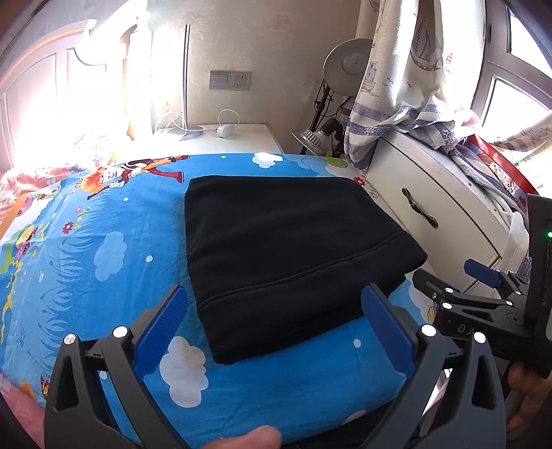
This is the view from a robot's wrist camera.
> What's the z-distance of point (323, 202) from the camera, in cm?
Looks like 32.3 centimeters.
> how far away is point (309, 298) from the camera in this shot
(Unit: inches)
That's 7.9 inches.
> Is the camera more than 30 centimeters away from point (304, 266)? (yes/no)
no
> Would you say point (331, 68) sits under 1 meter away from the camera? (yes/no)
yes
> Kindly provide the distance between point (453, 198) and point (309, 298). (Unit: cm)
About 33.5 centimeters, straight-line.
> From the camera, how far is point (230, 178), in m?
Roughly 0.340 meters from the viewpoint.
